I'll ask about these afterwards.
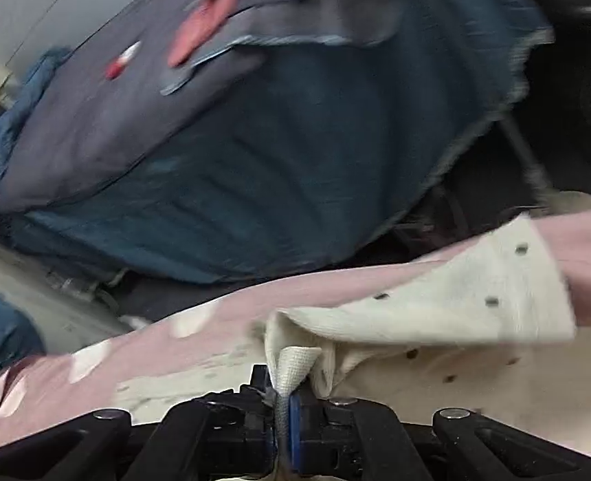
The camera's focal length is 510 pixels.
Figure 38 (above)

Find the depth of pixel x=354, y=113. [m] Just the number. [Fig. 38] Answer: 0.644
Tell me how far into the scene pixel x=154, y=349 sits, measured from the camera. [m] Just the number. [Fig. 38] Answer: 0.440
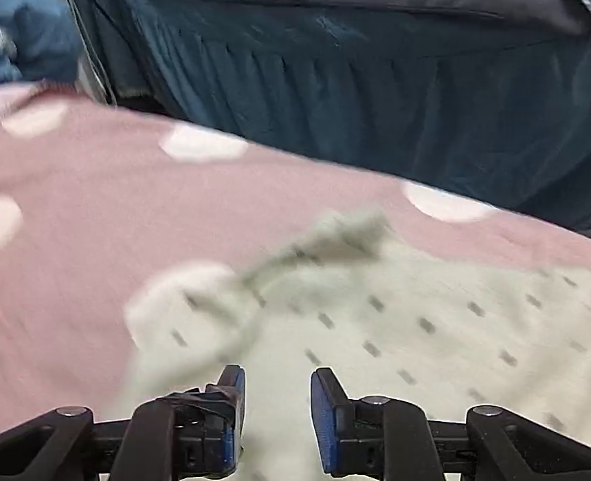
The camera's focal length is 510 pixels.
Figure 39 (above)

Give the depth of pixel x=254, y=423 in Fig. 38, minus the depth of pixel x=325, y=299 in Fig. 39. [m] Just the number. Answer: -0.159
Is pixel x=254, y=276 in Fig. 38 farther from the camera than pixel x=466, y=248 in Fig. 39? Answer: Yes
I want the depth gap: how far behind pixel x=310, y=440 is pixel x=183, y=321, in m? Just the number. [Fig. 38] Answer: 0.341
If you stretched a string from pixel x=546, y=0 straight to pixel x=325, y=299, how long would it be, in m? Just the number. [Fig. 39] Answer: 0.414
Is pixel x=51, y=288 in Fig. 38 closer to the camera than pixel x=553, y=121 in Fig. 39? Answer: No
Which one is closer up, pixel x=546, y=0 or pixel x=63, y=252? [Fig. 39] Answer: pixel x=63, y=252
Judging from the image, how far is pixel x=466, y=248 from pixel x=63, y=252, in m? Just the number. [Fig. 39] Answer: 0.249
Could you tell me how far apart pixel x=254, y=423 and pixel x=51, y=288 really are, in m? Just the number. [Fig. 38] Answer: 1.299
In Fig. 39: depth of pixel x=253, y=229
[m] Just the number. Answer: 0.302
